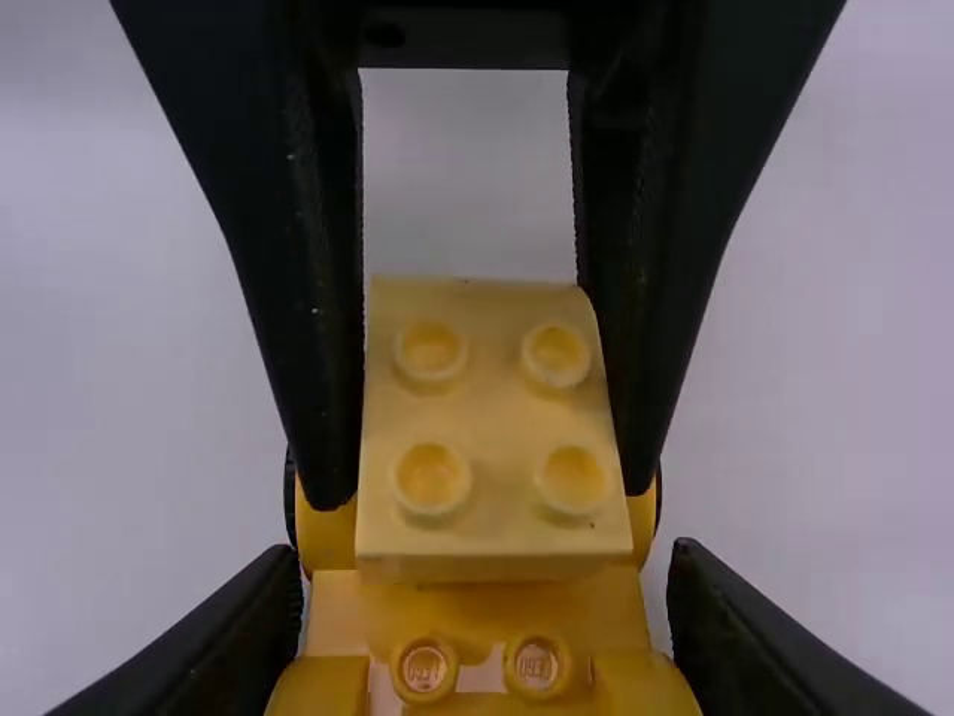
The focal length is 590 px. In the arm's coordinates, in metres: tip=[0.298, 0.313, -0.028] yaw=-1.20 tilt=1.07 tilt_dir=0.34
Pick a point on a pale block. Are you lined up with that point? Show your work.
Pale block: pixel (492, 425)
Spot straight below the gripper: (483, 579)
Gap right in the image ≈ 0.000 m
Gap up in the image ≈ 0.010 m
Image right, in the arm's axes = (cos(yaw), sin(yaw)) = (cos(-1.20), sin(-1.20)) = (0.362, -0.932)
Image up, in the arm's axes = (-sin(yaw), cos(yaw)) = (0.932, 0.362)
Move = gap right × image right + gap up × image up = 0.000 × (0.362, -0.932) + 0.010 × (0.932, 0.362) = (0.009, 0.004) m
Target = tip + move = (0.298, 0.313) + (0.009, 0.004) = (0.307, 0.317) m
Length of the move = √(0.009² + 0.004²) = 0.010 m
Lined up (within 0.02 m)? 0.010 < 0.02, so yes
